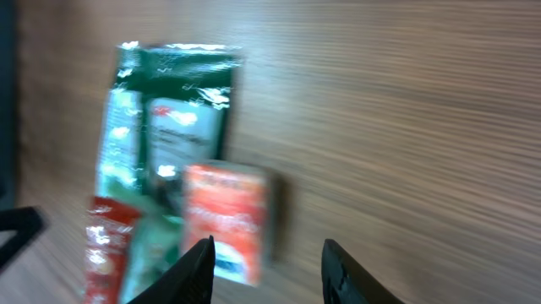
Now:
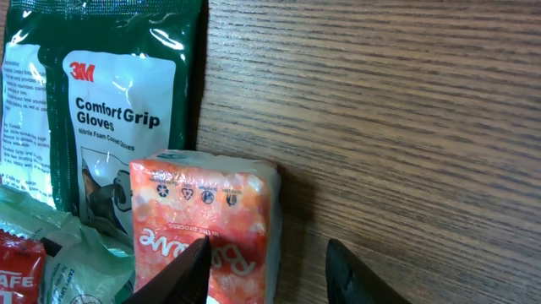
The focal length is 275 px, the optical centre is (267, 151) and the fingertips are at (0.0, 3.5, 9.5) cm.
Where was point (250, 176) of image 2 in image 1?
[258, 175]
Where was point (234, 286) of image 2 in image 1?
[244, 238]
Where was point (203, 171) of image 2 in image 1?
[230, 172]
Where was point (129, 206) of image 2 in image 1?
[185, 190]
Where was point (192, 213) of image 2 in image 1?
[222, 194]
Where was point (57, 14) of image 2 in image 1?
[146, 75]
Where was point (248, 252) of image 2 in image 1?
[254, 219]
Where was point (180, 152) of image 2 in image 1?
[216, 161]
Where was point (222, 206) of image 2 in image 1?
[240, 191]
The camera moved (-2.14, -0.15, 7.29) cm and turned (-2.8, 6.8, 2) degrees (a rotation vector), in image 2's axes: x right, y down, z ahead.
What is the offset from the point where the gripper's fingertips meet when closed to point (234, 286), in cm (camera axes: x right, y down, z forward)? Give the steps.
Match in image 1: (244, 238)
Lens distortion: small
With the camera's turn undone = (244, 238) rotated by (2.8, -6.8, -2) degrees = (214, 226)
Disparity in y = 226 - 286 = -60 px
Pixels from centre = 226 - 151 = 75 px
Depth = (focal length * move down - pixels from centre * move ahead) / disparity = (275 * (-0.15) - 75 * 7.29) / (-60) = (-41.25 - 546.75) / (-60) = -588 / (-60) = 9.8 cm
Right of the camera = (x - centre x) * depth / focal length = (234 - 267) * 9.8 / 275 = -1.2 cm
Down from the camera = (y - centre y) * depth / focal length = (286 - 151) * 9.8 / 275 = 4.8 cm
From the fingertips = (right, down, depth) - fingertips = (-1.2, 4.8, 9.8) - (0.0, 3.5, 9.5) = (-1.2, 1.3, 0.3) cm
Between the fingers? maybe
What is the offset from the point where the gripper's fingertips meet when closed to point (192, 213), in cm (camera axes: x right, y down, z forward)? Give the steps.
Match in image 1: (222, 194)
Lens distortion: small
With the camera's turn undone = (222, 194) rotated by (2.8, -6.8, -2) degrees = (189, 183)
Disparity in y = 183 - 213 = -30 px
Pixels from centre = 183 - 151 = 32 px
Depth = (focal length * move down - pixels from centre * move ahead) / disparity = (275 * (-0.15) - 32 * 7.29) / (-30) = (-41.25 - 233.28) / (-30) = -274.53 / (-30) = 9.2 cm
Right of the camera = (x - centre x) * depth / focal length = (192 - 267) * 9.2 / 275 = -2.5 cm
Down from the camera = (y - centre y) * depth / focal length = (213 - 151) * 9.2 / 275 = 2.1 cm
From the fingertips = (right, down, depth) - fingertips = (-2.5, 2.1, 9.2) - (0.0, 3.5, 9.5) = (-2.5, -1.4, -0.3) cm
Between the fingers? maybe
